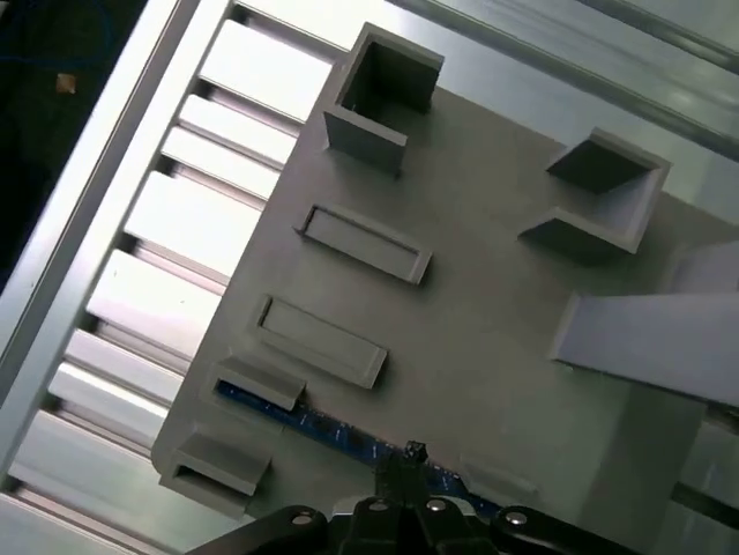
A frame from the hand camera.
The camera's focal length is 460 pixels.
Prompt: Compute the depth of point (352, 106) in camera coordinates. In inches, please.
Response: 7.2 inches

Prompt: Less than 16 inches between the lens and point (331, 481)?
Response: yes

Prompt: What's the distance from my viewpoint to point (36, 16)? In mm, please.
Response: 1030 millimetres

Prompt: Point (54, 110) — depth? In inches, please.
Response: 40.0 inches

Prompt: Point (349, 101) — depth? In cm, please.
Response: 17.7 centimetres

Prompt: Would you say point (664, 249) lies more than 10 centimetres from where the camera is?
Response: yes

